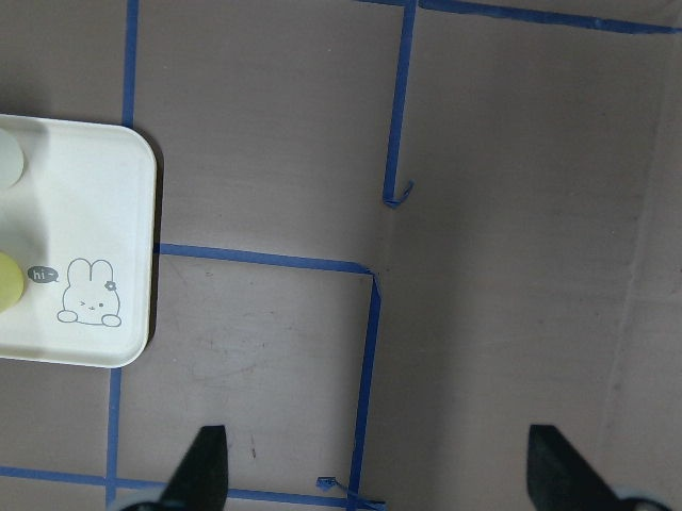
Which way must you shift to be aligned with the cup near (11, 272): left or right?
left
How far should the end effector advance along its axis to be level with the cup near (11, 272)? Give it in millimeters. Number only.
281
